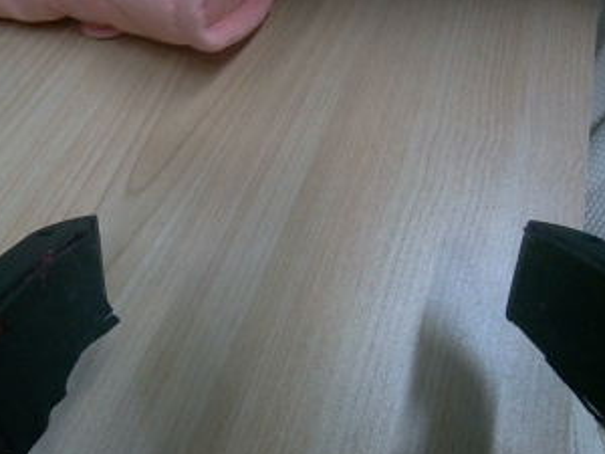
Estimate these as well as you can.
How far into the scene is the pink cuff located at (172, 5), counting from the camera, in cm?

13.1

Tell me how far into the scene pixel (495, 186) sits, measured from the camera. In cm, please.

13.6

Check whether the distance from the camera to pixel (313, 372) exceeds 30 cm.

No.

